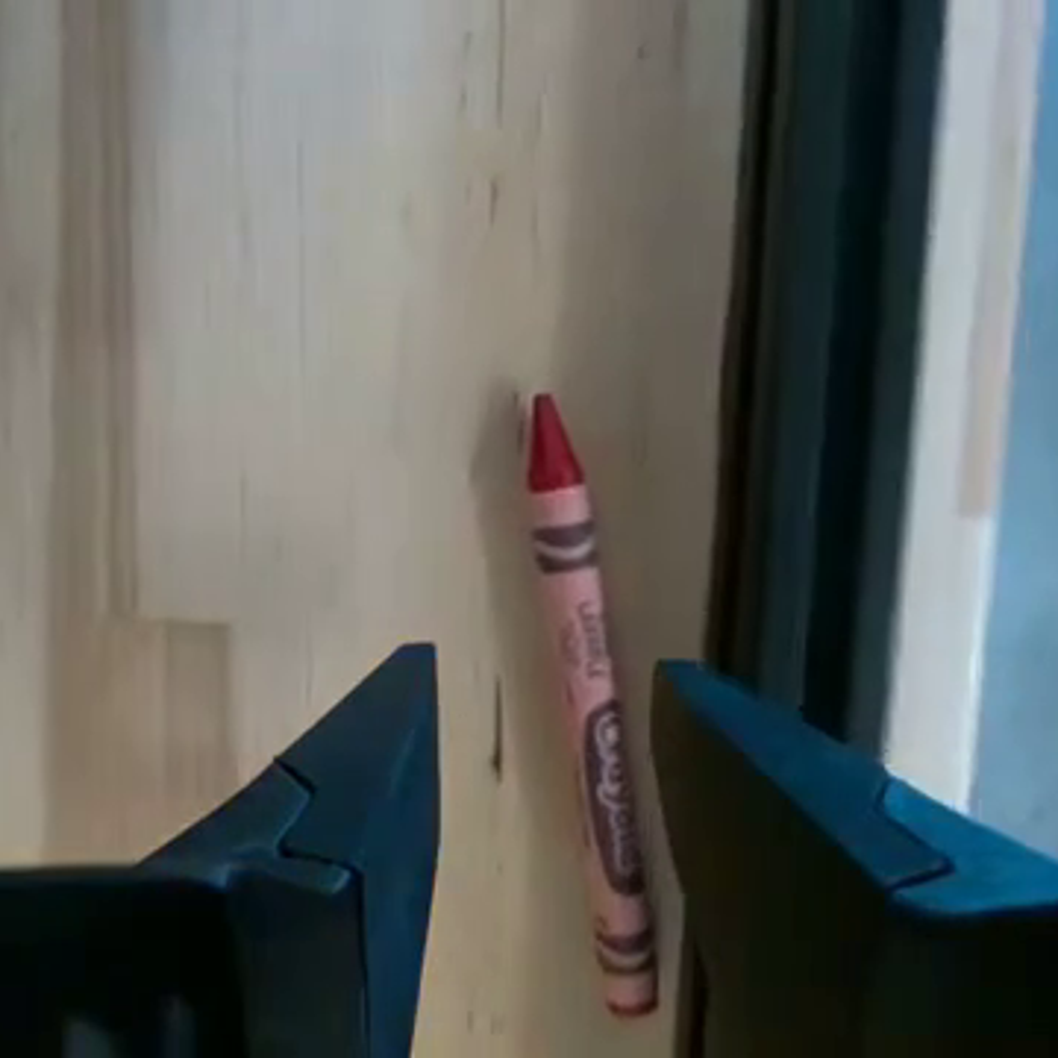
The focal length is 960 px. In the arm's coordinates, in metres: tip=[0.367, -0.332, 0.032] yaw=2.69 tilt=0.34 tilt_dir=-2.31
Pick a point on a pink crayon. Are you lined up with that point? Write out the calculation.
Pink crayon: at (556, 480)
Going straight down, the gripper lands at: (531, 648)
Gap right in the picture ≈ 0.002 m
Gap up in the picture ≈ 0.025 m
Picture right, in the arm's axes = (cos(yaw), sin(yaw)) = (cos(2.69), sin(2.69)) = (-0.900, 0.436)
Picture up, in the arm's axes = (-sin(yaw), cos(yaw)) = (-0.436, -0.900)
Move = gap right × picture right + gap up × picture up = 0.002 × (-0.900, 0.436) + 0.025 × (-0.436, -0.900) = (-0.013, -0.022) m
Target = tip + move = (0.367, -0.332) + (-0.013, -0.022) = (0.354, -0.354) m
Distance to move = √((-0.013)² + (-0.022)²) = 0.026 m
Lined up (within 0.02 m)? 0.026 ≥ 0.02, so no
